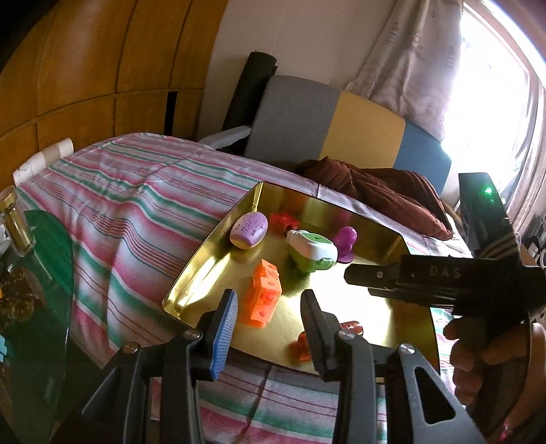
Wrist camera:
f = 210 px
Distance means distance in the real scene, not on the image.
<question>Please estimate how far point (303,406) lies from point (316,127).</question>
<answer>1050 mm</answer>
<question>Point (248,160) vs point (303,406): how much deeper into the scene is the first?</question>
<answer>405 mm</answer>
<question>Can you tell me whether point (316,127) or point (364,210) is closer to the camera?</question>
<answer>point (364,210)</answer>
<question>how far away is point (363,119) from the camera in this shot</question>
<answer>838 mm</answer>
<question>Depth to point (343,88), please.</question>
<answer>953 mm</answer>
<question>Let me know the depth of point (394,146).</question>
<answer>846 mm</answer>
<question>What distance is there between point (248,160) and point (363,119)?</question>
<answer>706 mm</answer>
